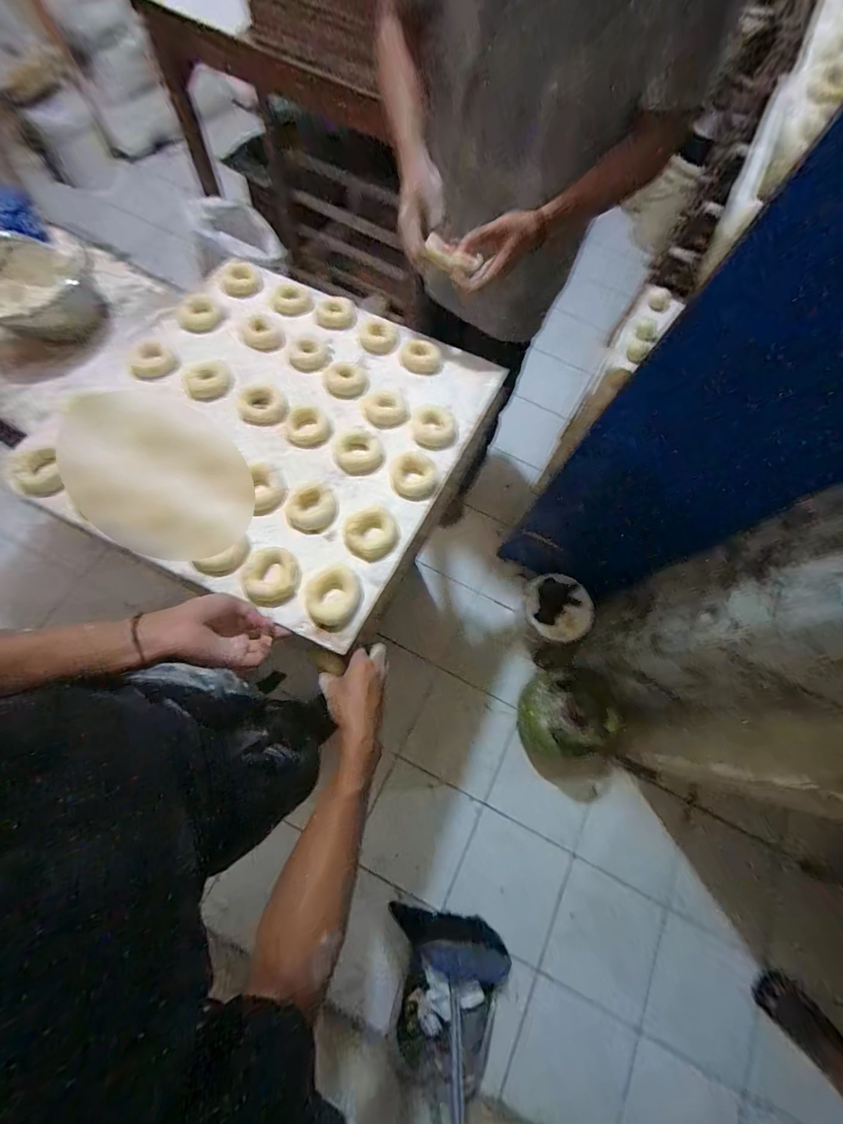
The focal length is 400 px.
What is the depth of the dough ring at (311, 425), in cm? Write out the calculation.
Edges: (284, 428), (331, 428)
Physical size ≈ 7.3 cm
Apparent size = 331 − 284 = 47 px
Depth = focal length × physical size / apparent size = 400 × 7.3 / 47 = 62.1 cm
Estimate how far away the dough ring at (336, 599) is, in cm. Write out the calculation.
Edges: (332, 566), (332, 632)
Physical size ≈ 8.2 cm
Apparent size = 632 − 566 = 66 px
Depth = focal length × physical size / apparent size = 400 × 8.2 / 66 = 49.7 cm
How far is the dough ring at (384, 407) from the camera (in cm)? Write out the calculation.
Edges: (361, 410), (408, 410)
Physical size ≈ 7.6 cm
Apparent size = 408 − 361 = 47 px
Depth = focal length × physical size / apparent size = 400 × 7.6 / 47 = 64.7 cm
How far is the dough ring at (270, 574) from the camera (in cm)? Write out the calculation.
Edges: (240, 577), (301, 576)
Physical size ≈ 7.7 cm
Apparent size = √((301 − 240)² + (577 − 576)²) = 61 px
Depth = focal length × physical size / apparent size = 400 × 7.7 / 61 = 50.5 cm
